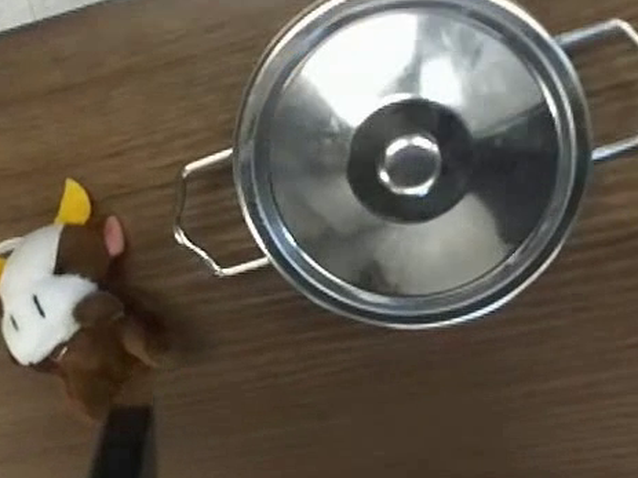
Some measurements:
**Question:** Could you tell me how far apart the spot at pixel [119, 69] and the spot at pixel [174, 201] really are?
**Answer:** 4.6 centimetres

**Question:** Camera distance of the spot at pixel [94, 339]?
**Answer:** 31.5 centimetres

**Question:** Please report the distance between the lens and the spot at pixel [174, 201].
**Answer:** 33.5 centimetres

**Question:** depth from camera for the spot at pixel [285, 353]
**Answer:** 34.1 centimetres

